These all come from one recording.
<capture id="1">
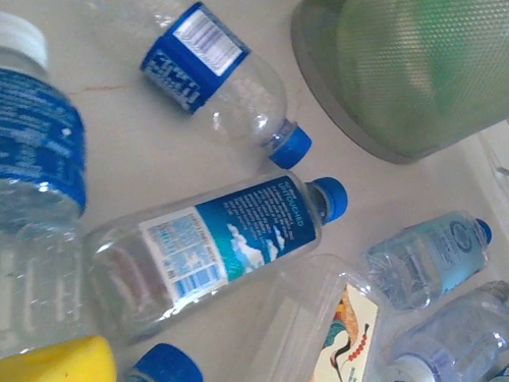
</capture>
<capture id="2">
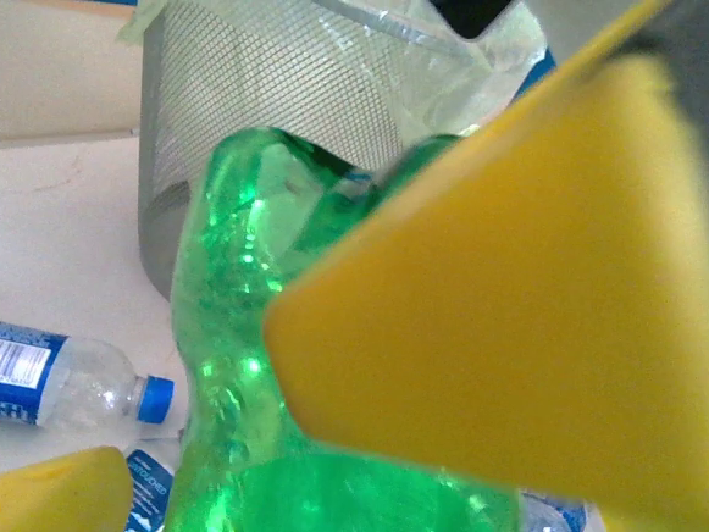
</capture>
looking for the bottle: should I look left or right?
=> left
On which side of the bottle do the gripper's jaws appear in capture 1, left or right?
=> left
